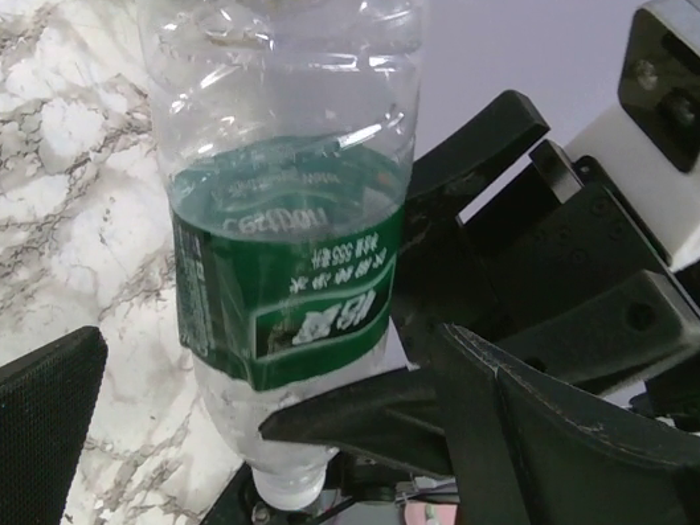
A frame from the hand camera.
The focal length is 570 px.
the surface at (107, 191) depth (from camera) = 17.2 inches
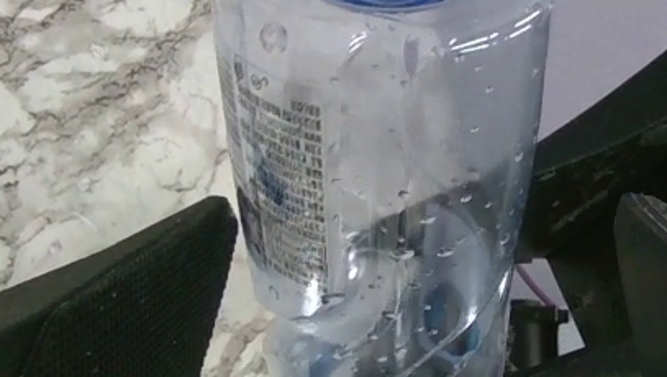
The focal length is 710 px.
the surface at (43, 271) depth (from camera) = 13.7 inches
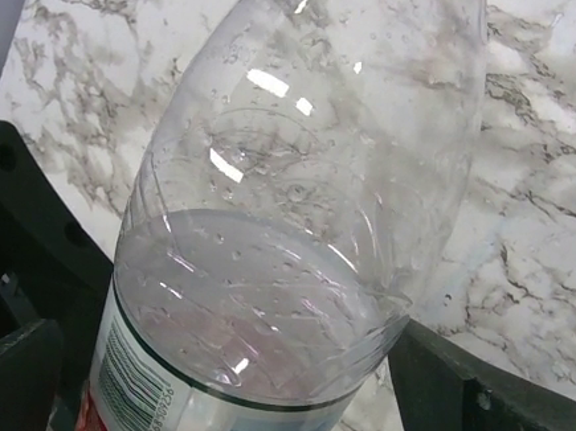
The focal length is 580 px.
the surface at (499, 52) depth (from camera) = 11.6 inches
